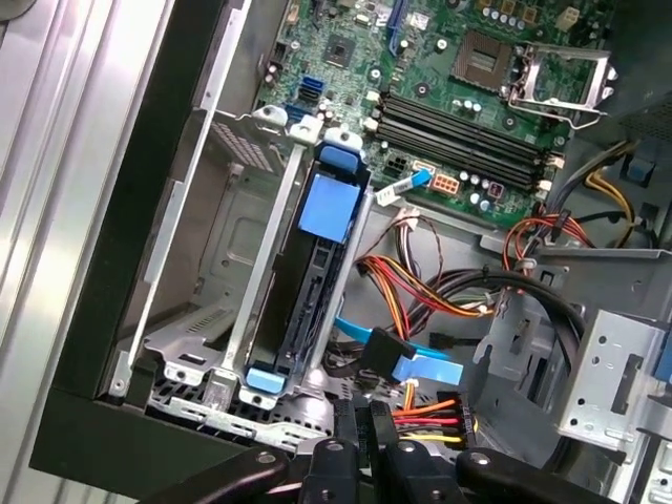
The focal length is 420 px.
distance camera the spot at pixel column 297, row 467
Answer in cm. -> 10.6 cm
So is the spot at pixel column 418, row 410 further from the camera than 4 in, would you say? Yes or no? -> yes
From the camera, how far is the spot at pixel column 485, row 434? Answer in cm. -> 29.4 cm
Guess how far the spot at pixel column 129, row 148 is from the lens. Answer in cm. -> 16.9 cm
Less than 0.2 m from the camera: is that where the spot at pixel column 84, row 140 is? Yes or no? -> no
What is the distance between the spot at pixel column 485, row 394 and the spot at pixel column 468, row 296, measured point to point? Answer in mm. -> 83 mm
